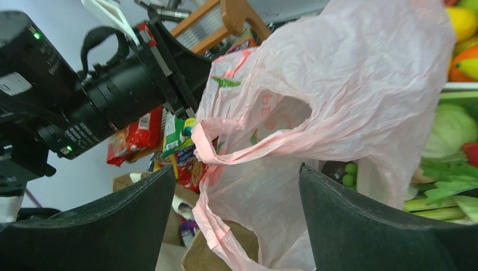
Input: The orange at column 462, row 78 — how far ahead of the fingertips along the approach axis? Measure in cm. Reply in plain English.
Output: That'd be 19.8 cm.
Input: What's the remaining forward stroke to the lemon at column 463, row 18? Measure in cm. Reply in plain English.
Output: 27.8 cm.
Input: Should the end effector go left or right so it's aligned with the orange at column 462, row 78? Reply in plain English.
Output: The orange at column 462, row 78? right.
